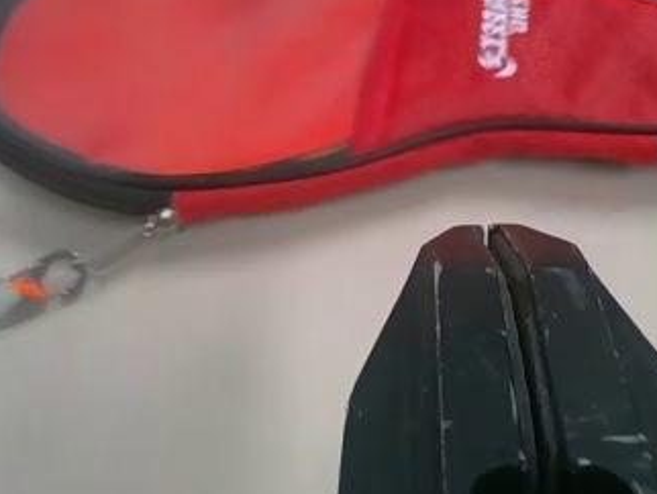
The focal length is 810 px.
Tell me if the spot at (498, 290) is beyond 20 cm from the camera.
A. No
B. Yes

A. No

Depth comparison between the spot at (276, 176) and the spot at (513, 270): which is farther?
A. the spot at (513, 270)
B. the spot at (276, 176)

B. the spot at (276, 176)

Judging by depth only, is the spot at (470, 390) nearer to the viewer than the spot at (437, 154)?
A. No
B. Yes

B. Yes

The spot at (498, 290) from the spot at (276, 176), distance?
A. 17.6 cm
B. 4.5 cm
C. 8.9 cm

A. 17.6 cm

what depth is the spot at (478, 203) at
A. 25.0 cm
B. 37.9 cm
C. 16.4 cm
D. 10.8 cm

A. 25.0 cm

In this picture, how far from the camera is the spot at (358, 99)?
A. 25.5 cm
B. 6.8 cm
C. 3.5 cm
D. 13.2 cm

A. 25.5 cm

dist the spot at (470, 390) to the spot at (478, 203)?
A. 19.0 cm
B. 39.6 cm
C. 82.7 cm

A. 19.0 cm

